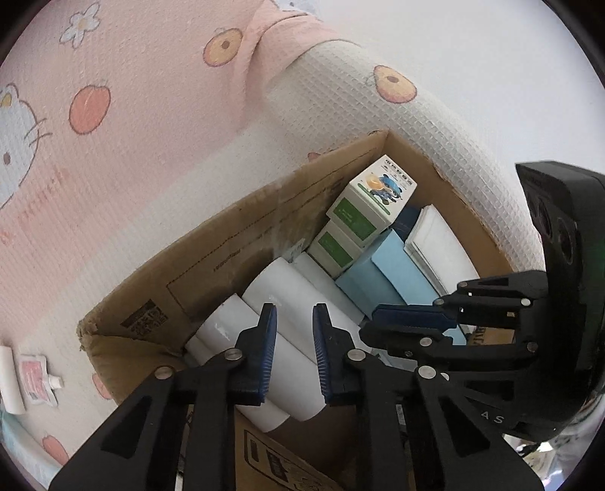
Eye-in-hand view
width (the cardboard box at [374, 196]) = 0.046 meters
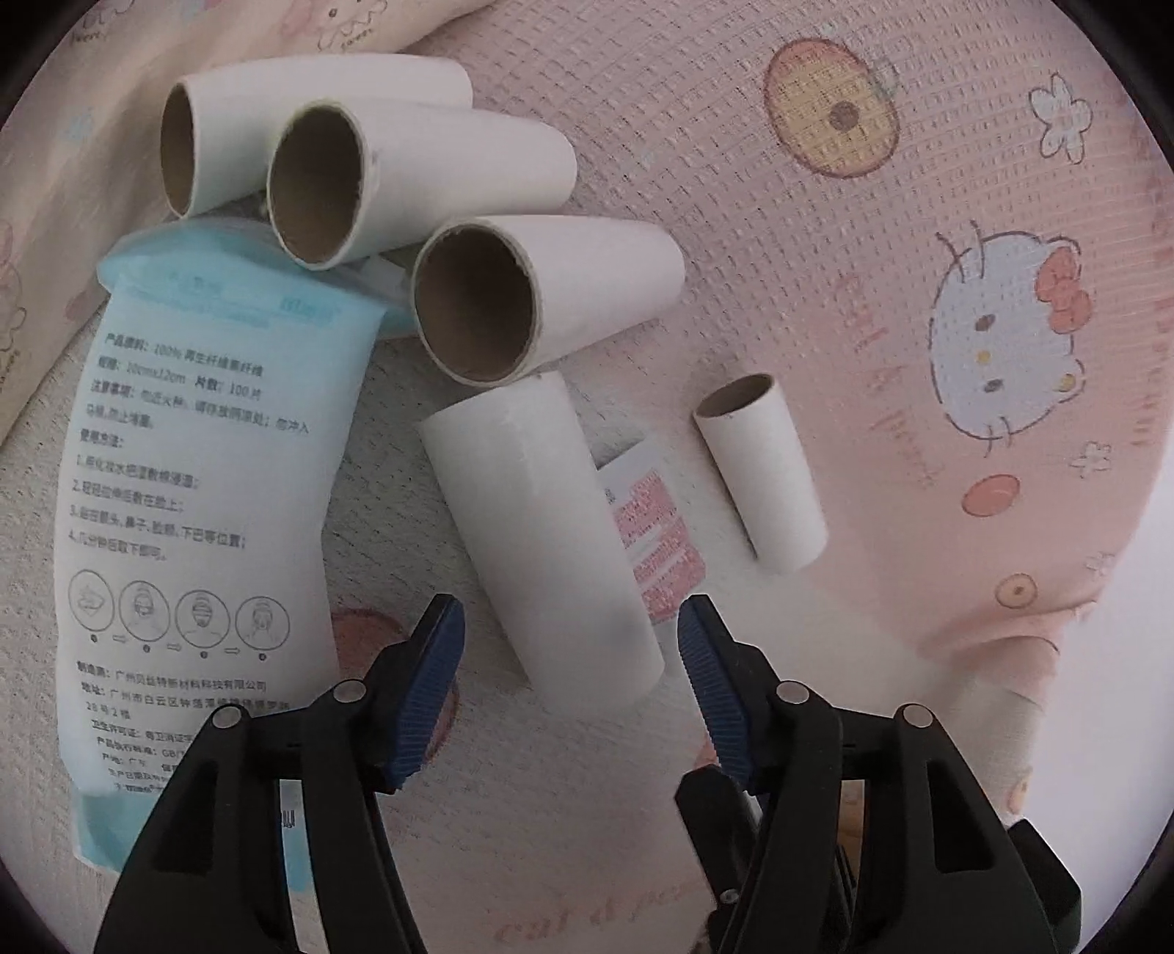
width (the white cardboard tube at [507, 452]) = 0.040 meters
